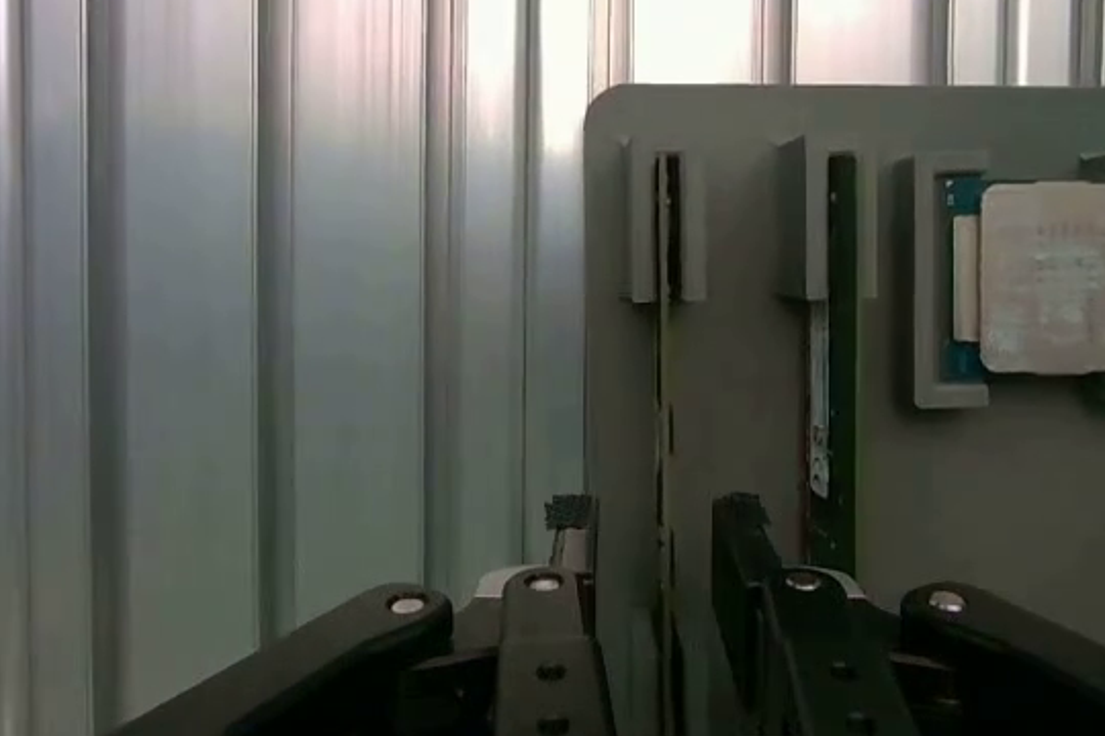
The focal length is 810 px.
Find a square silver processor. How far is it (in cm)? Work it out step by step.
Position in the image: (1065, 250)
Opposite edges: (1068, 182), (1068, 375)
Span in the image = 375 − 182 = 193 px
Actual span ≈ 4.3 cm
Depth = focal length × actual span / span in the image = 810 × 4.3 / 193 = 18.0 cm
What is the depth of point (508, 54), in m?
0.194
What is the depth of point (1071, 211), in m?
0.179
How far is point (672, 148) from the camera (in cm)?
16.6
